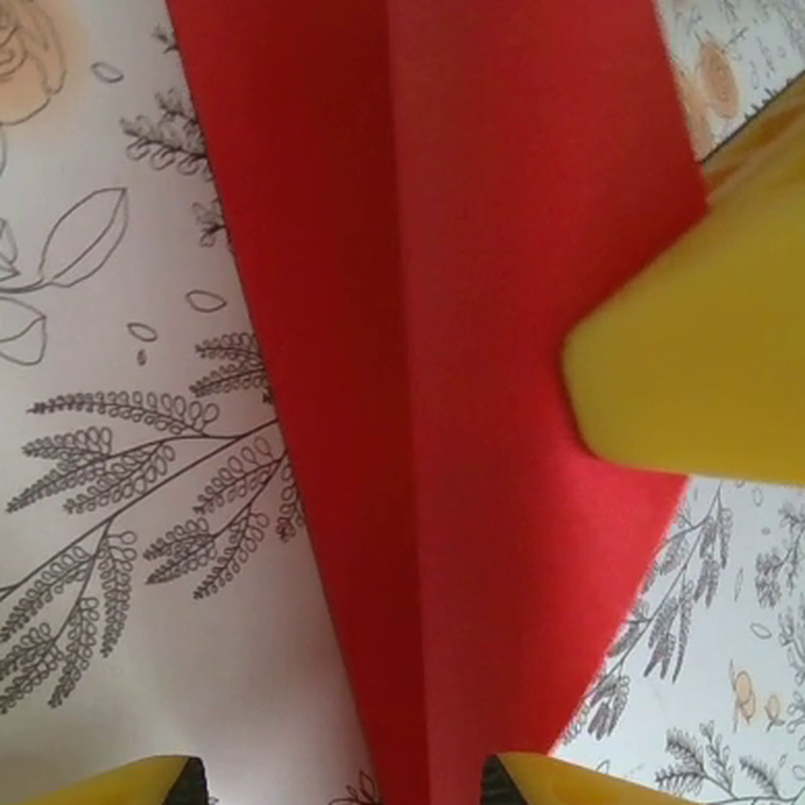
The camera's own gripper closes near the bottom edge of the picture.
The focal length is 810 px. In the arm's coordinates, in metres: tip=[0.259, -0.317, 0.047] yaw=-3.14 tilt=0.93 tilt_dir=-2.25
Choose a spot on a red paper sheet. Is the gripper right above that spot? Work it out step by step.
Red paper sheet: pixel (481, 549)
Spot straight below the gripper: (203, 766)
Gap right in the image ≈ 0.007 m
Gap up in the image ≈ 0.027 m
Image right, in the arm's axes = (cos(yaw), sin(yaw)) = (cos(-3.14), sin(-3.14)) = (-1.000, -0.002)
Image up, in the arm's axes = (-sin(yaw), cos(yaw)) = (0.002, -1.000)
Move = gap right × image right + gap up × image up = 0.007 × (-1.000, -0.002) + 0.027 × (0.002, -1.000) = (-0.007, -0.027) m
Goal = tip + move = (0.259, -0.317) + (-0.007, -0.027) = (0.252, -0.344) m
Distance to move = √((-0.007)² + (-0.027)²) = 0.028 m
Lined up (within 0.02 m)? 0.028 ≥ 0.02, so no
